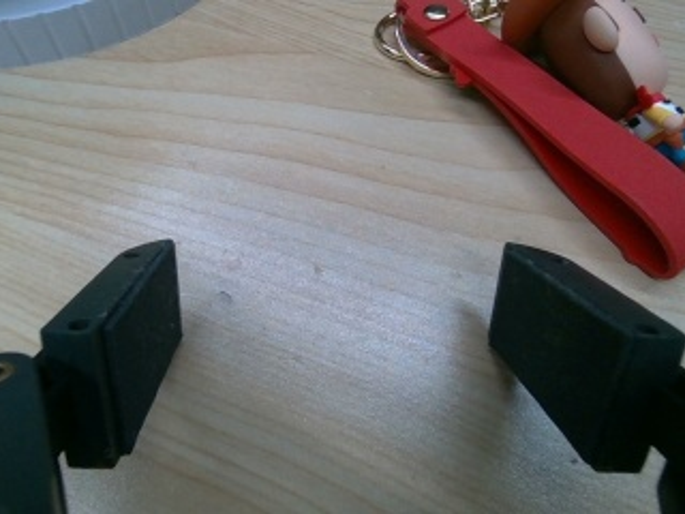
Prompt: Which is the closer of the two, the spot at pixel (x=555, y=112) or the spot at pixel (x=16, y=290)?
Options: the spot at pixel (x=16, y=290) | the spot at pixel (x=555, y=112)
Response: the spot at pixel (x=16, y=290)

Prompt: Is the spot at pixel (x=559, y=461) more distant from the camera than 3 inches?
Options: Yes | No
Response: Yes

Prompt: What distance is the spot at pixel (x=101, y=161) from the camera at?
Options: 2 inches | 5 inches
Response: 5 inches

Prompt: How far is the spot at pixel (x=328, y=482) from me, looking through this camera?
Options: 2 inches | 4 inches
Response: 4 inches

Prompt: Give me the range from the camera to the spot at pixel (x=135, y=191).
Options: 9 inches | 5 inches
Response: 5 inches

